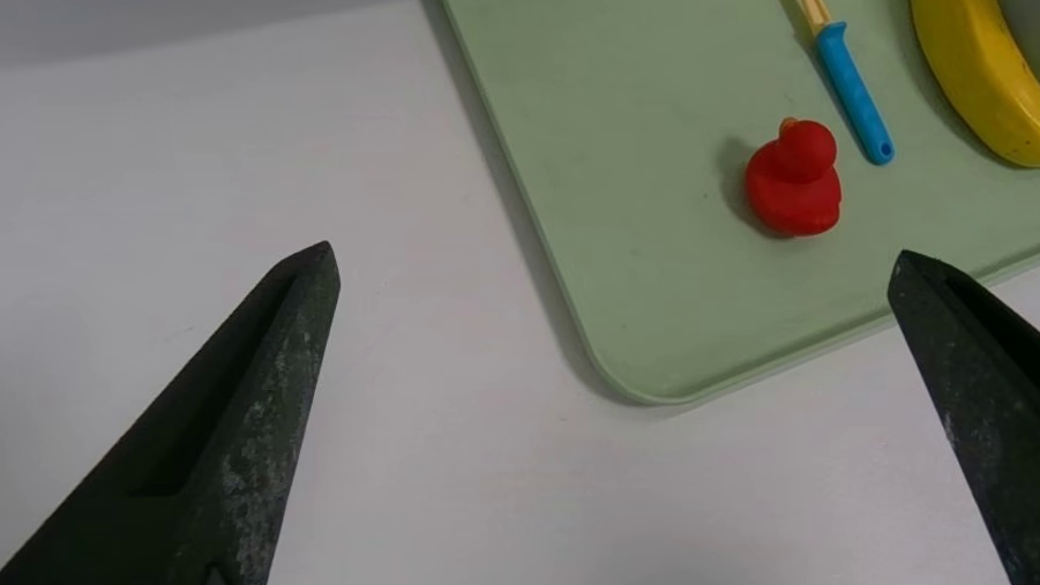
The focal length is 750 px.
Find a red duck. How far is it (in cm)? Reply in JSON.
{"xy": [793, 186], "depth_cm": 33.9}
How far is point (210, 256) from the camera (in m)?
0.29
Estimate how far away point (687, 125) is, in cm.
36.5
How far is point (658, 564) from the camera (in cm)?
29.5
